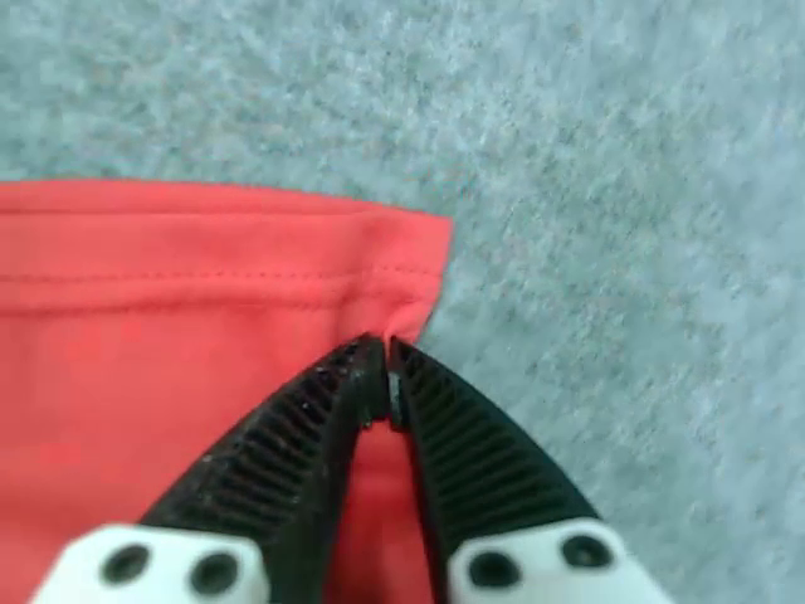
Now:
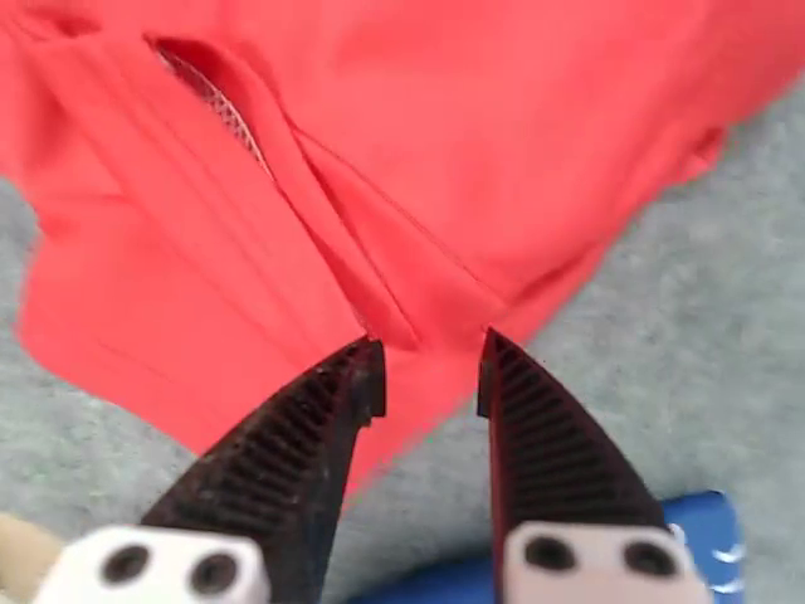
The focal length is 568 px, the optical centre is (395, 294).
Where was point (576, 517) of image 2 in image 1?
on the gripper
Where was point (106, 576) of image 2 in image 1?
on the gripper
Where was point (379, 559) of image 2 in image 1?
out of view
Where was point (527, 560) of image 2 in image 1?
on the gripper
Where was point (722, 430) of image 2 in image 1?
out of view
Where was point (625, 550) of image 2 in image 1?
on the gripper
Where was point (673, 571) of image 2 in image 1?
on the gripper
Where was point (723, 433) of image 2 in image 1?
out of view
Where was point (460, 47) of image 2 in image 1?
out of view
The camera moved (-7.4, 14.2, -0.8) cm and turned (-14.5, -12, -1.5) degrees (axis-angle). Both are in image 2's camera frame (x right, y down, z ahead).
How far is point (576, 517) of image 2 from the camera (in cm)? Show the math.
Same point in image 1: it moves with the camera, so can't triangulate
Estimated depth ≈ 8.1 cm
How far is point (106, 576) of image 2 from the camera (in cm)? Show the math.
Same point in image 1: it moves with the camera, so can't triangulate
Estimated depth ≈ 7.2 cm
